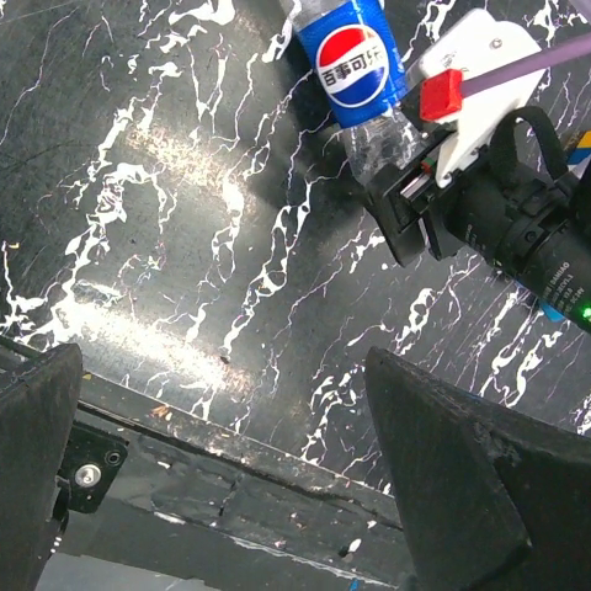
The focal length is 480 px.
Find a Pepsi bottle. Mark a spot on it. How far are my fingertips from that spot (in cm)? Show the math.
Where the fingertips would meet: pixel (222, 358), depth ~ 14.9 cm
Pepsi bottle: pixel (349, 40), depth ~ 33.1 cm
Ahead = object depth - fingertip depth = 33.1 - 14.9 = 18.2 cm
Right of the fingertips ~ 8.5 cm
Down from the fingertips ~ -19.8 cm
Total distance = sqrt(ahead**2 + right**2 + down**2) = sqrt(18.2**2 + 8.5**2 + (-19.8)**2) = 28.2 cm
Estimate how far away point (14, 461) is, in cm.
10.2
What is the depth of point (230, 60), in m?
0.357
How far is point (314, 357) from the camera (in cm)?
43.8
